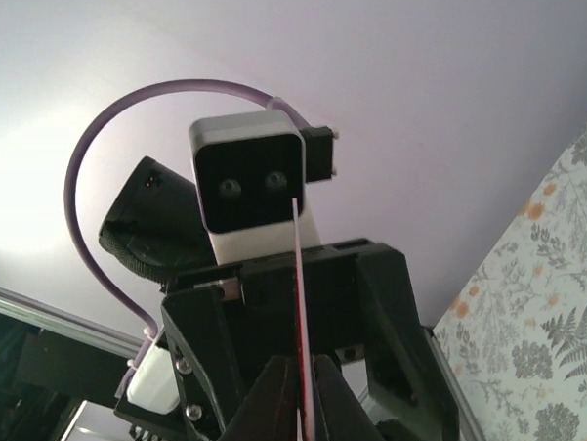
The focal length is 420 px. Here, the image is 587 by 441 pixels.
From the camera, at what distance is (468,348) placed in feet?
2.193

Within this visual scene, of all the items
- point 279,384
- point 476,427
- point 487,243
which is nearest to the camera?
point 279,384

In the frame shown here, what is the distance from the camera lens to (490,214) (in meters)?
0.743

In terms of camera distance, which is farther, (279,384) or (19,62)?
(19,62)

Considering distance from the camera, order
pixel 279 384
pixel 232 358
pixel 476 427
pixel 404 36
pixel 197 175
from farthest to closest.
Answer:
1. pixel 404 36
2. pixel 476 427
3. pixel 197 175
4. pixel 232 358
5. pixel 279 384

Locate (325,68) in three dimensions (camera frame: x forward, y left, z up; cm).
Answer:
(64.3, -5.0, 23.1)

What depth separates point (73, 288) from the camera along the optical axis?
2.627ft

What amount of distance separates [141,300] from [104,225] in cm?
62.6

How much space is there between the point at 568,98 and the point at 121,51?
2.294ft

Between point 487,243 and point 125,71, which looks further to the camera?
point 487,243

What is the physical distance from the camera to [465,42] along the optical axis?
62.8 cm

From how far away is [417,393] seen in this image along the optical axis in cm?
13.0

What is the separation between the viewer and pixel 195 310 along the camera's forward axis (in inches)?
5.99

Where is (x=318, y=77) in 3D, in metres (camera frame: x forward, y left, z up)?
(0.648, -0.039, 0.220)

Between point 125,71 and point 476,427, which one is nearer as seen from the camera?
point 476,427

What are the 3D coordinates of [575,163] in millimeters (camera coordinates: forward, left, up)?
(615, -420, 84)

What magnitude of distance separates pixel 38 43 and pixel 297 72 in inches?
15.15

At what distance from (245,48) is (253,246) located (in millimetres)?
522

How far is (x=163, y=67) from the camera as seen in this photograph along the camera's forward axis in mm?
638

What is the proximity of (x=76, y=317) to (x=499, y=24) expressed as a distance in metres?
0.904

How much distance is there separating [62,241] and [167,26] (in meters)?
0.421

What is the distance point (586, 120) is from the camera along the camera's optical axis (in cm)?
67.5

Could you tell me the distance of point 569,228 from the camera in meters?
0.575
